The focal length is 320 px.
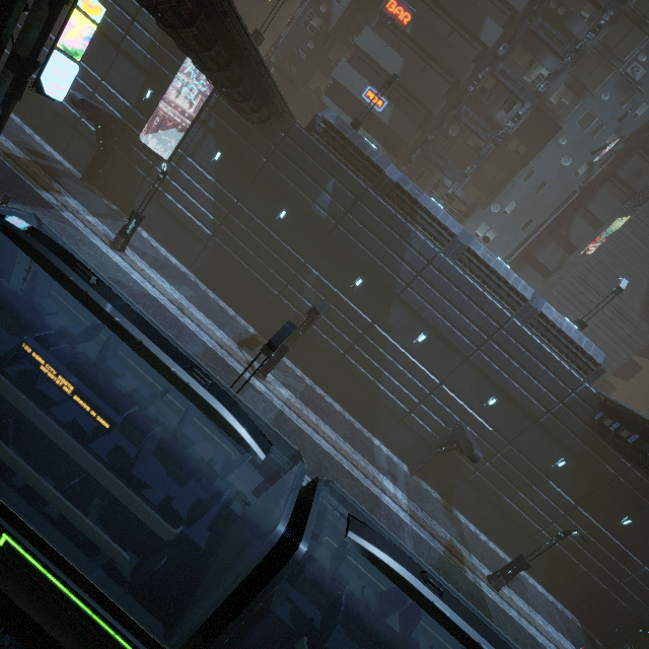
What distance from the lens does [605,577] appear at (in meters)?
21.8

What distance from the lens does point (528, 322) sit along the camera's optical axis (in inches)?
797

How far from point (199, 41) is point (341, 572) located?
17894mm

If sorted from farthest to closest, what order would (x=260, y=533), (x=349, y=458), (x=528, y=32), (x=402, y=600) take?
(x=528, y=32) > (x=349, y=458) > (x=402, y=600) > (x=260, y=533)

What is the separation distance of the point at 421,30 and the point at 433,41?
4.21 ft

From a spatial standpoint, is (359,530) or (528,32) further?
(528,32)

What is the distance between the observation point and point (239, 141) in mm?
20625

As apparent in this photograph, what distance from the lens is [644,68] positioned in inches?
1058

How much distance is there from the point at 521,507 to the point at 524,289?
14.6 m

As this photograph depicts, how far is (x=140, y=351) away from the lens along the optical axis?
5555 mm

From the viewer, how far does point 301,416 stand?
1803 centimetres

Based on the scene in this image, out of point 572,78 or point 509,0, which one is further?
point 572,78

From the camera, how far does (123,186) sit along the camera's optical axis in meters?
22.5

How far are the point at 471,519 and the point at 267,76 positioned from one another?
98.7 ft

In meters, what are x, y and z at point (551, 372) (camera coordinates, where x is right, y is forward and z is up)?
(14.20, 20.33, -3.02)

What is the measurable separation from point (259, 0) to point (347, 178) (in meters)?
34.6

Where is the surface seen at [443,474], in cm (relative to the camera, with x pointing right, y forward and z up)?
(828, 2256, -1040)

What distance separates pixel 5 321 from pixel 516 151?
4141 centimetres

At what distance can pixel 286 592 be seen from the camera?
611 centimetres

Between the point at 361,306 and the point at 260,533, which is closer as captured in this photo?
the point at 260,533

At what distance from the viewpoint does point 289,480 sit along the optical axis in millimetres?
6504

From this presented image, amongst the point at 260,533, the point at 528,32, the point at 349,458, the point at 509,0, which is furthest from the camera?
the point at 528,32

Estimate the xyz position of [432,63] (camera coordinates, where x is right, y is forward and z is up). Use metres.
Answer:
(8.94, 26.86, 21.61)
